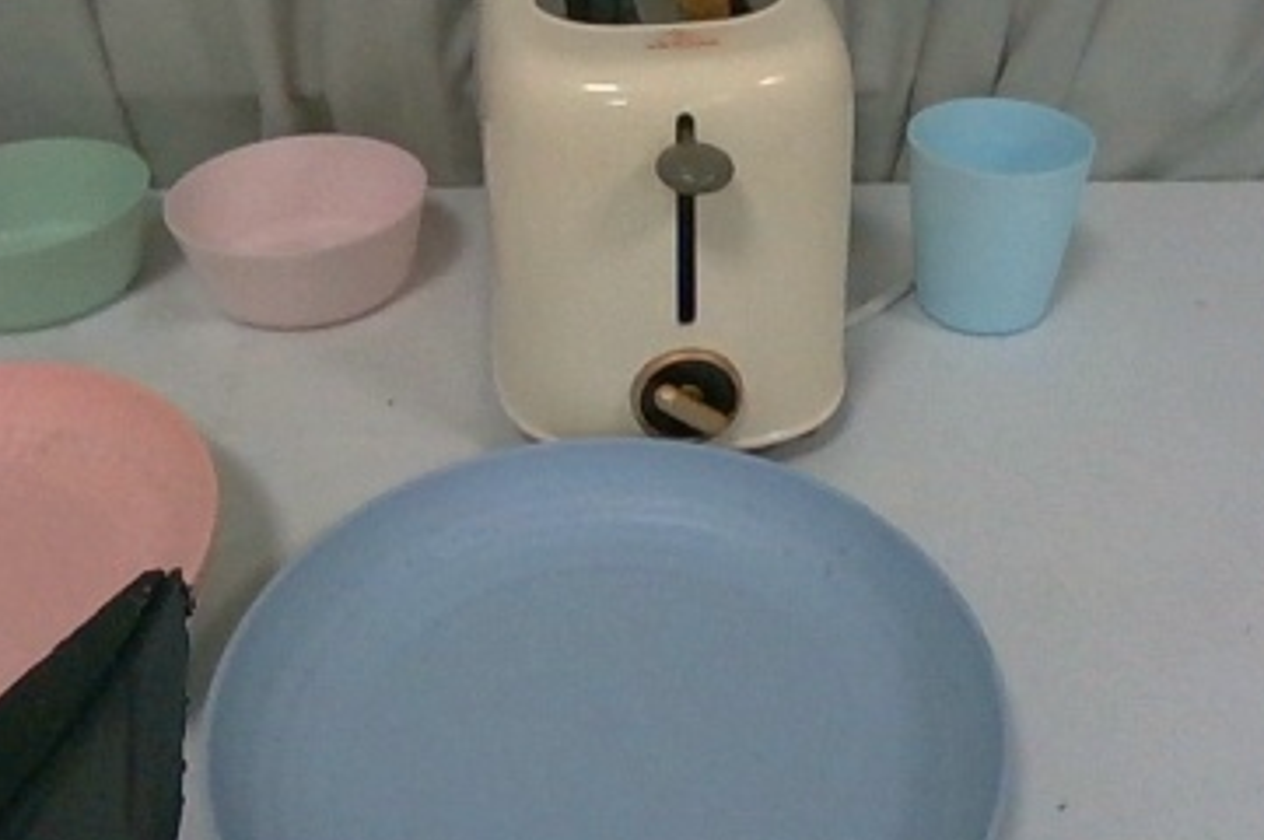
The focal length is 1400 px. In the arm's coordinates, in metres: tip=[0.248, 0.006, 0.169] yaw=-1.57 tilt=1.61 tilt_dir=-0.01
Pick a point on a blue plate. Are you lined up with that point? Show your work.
Blue plate: pixel (607, 747)
Spot straight below the gripper: below the picture
Error right in the picture ≈ -0.010 m
Error up in the picture ≈ 0.216 m
Picture right, in the arm's axes = (cos(yaw), sin(yaw)) = (cos(-1.57), sin(-1.57)) = (0.001, -1.000)
Picture up, in the arm's axes = (-sin(yaw), cos(yaw)) = (1.000, 0.001)
Move = error right · picture right + error up · picture up = -0.010 · (0.001, -1.000) + 0.216 · (1.000, 0.001) = (0.216, 0.010) m
Goal = tip + move = (0.248, 0.006) + (0.216, 0.010) = (0.464, 0.016) m
Length of the move = √(0.216² + 0.010²) = 0.216 m
Lined up (within 0.02 m)? 0.216 ≥ 0.02, so no
